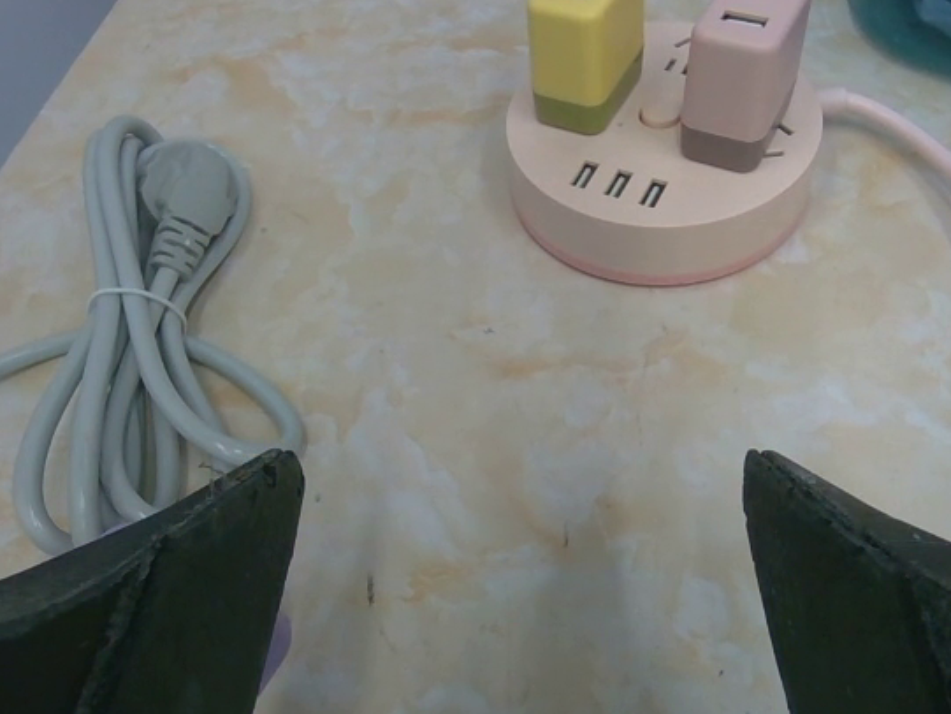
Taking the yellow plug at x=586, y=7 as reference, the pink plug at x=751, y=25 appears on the right side in the photo.
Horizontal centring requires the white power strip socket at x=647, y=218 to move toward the left.
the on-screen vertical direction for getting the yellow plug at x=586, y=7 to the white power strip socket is down
